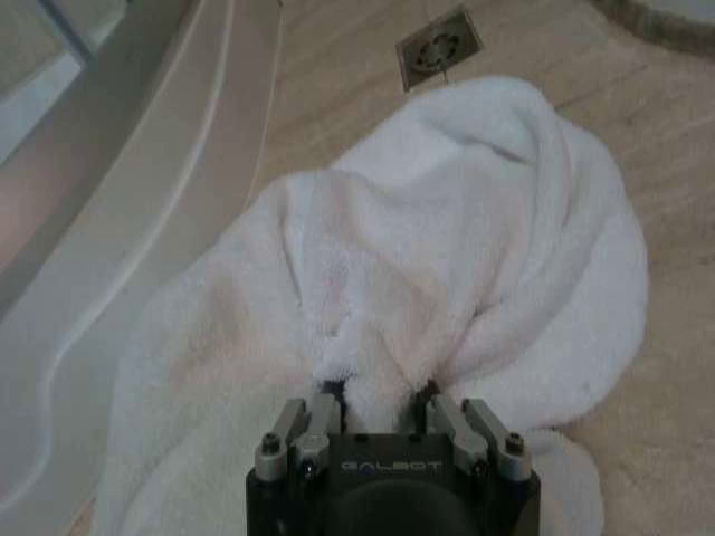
The camera is separated from the floor drain seen at (440, 47) by 0.470 metres.
Comparing the spot at pixel (231, 184) with the spot at pixel (631, 161), the nearer to the camera is the spot at pixel (631, 161).
Compared with the spot at pixel (140, 230), the spot at pixel (354, 26) is farther from the lens by 0.214 metres.
Measured point to point, the floor drain seen at (440, 47) and the spot at pixel (231, 184) are 0.304 metres apart.
The spot at pixel (25, 231) is at a depth of 0.312 metres.
The z-distance from the camera to the spot at pixel (126, 121) is 0.374 metres.
